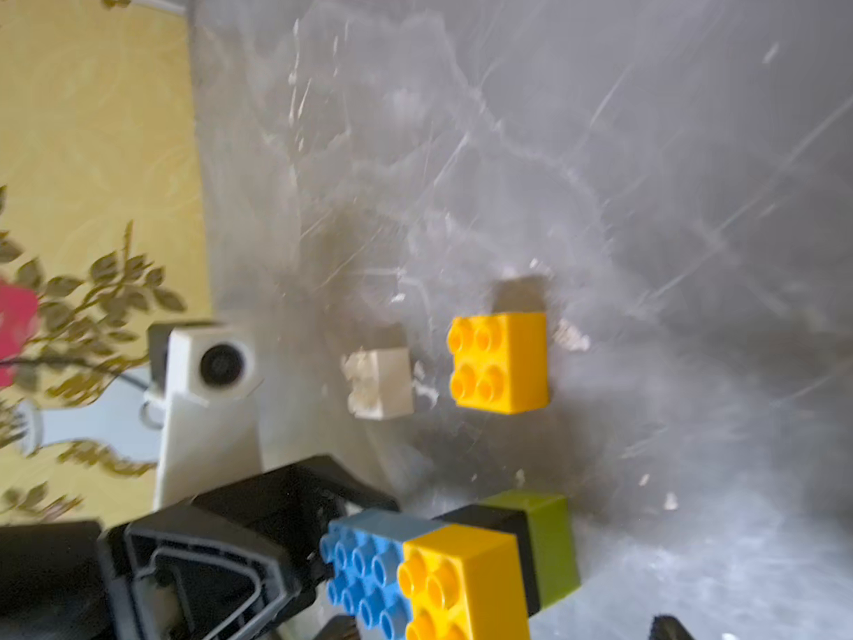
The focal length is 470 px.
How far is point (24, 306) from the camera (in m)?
0.552
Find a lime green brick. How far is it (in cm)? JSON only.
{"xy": [541, 505], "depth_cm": 16.6}
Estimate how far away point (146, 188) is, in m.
0.608
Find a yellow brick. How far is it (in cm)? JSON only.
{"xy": [462, 587], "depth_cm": 12.5}
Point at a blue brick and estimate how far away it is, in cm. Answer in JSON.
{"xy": [364, 540], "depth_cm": 17.2}
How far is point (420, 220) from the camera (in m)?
0.230
